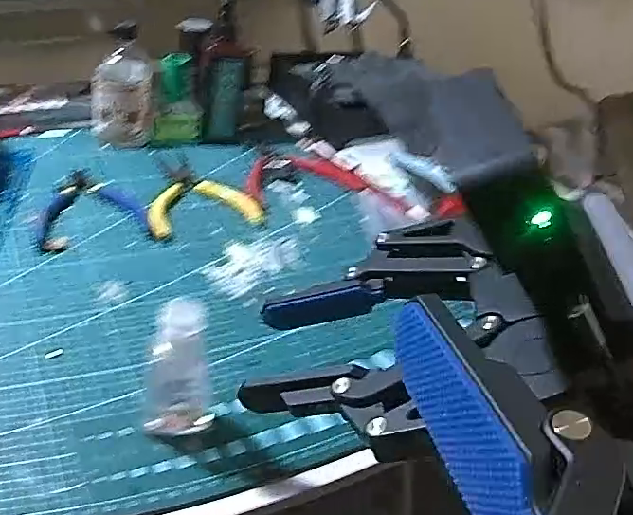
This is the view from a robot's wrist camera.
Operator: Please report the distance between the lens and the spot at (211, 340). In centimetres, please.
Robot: 33.4cm
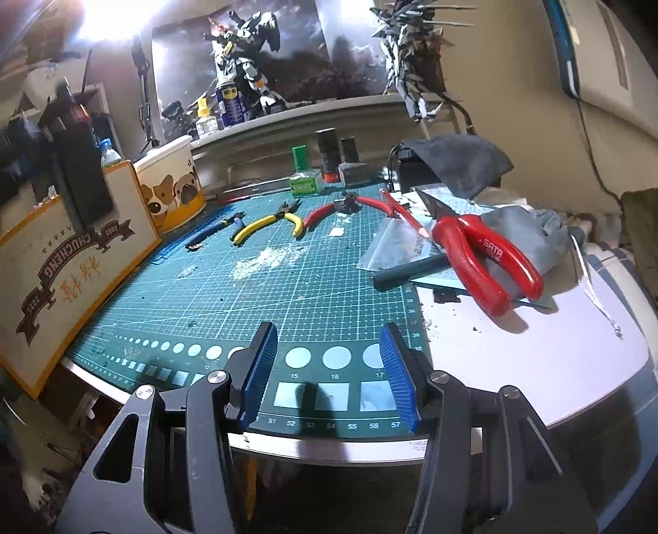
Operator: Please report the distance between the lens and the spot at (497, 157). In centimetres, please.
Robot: 24.3cm
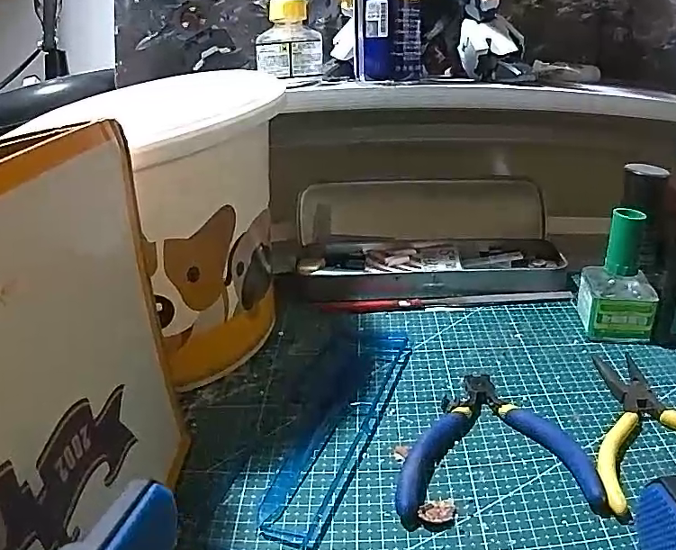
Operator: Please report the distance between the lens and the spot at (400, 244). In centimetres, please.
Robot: 42.7cm
